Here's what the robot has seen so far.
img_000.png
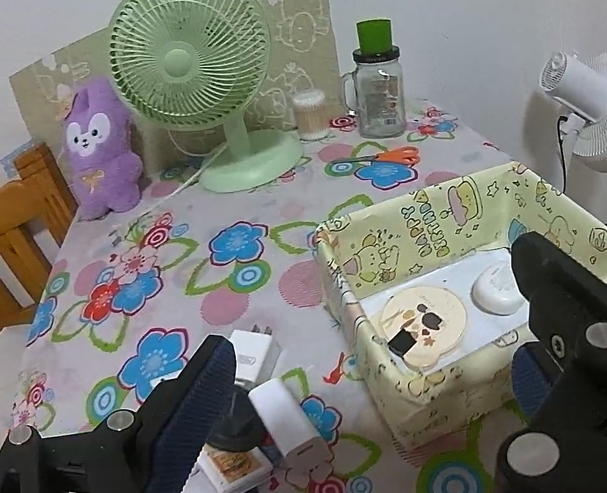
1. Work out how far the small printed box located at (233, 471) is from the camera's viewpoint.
233 millimeters
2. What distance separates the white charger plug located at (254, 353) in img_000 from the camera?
310 millimeters
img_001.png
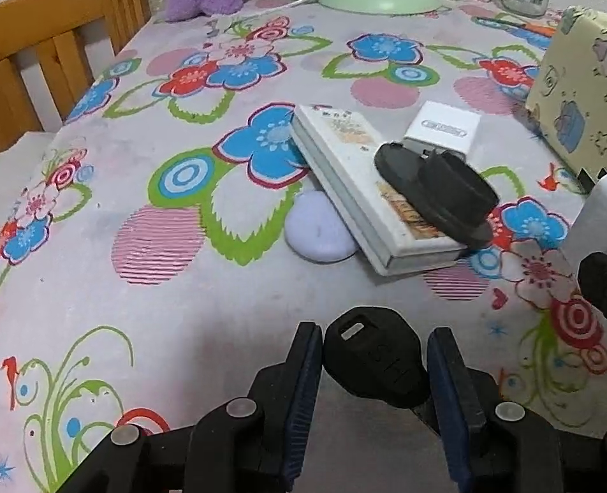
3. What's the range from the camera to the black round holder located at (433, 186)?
160 millimeters
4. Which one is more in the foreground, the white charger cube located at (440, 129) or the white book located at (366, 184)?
the white book
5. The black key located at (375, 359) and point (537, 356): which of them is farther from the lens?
point (537, 356)
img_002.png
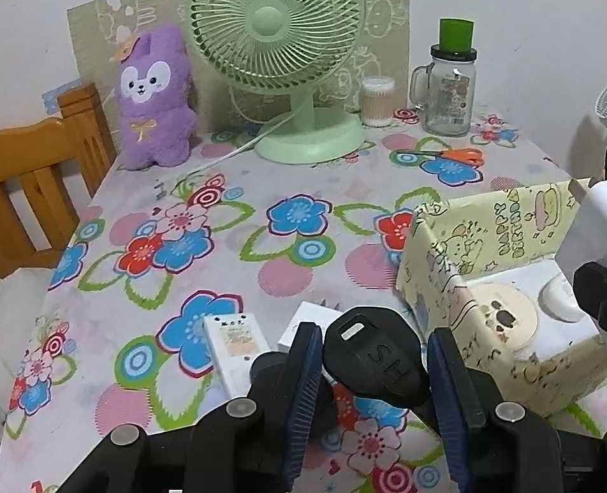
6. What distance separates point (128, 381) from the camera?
302 millimeters
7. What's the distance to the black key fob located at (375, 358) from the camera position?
115 millimeters
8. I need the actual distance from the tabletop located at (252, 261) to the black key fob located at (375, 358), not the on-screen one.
297 millimeters
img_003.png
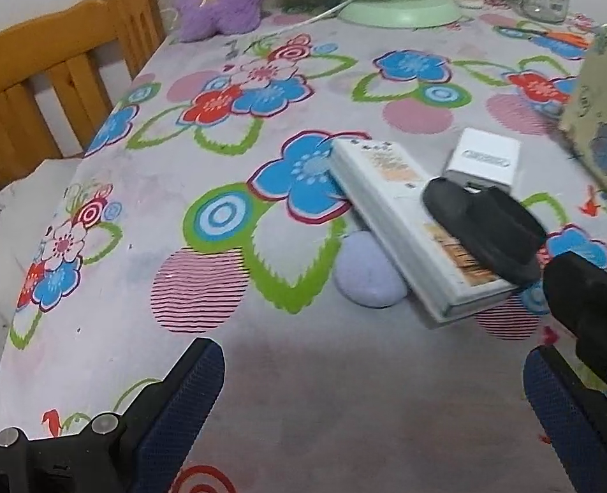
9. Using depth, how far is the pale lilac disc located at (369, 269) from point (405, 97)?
184 millimeters
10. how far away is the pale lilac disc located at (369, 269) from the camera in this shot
181 millimeters
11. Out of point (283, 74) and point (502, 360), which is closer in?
point (502, 360)
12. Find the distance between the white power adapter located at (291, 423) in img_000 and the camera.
235 millimeters
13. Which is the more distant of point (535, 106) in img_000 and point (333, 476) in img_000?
point (535, 106) in img_000
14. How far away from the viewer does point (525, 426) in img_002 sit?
62 millimeters
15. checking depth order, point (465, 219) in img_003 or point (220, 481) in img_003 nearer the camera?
point (220, 481) in img_003
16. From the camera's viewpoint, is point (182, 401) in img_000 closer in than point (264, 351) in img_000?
yep
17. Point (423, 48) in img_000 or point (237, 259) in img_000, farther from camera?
point (423, 48) in img_000
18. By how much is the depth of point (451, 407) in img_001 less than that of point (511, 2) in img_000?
529 millimeters
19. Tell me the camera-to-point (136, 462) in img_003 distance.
70 millimeters
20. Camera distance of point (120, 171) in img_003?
289 millimeters
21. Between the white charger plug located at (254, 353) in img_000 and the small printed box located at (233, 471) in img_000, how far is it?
102 millimeters
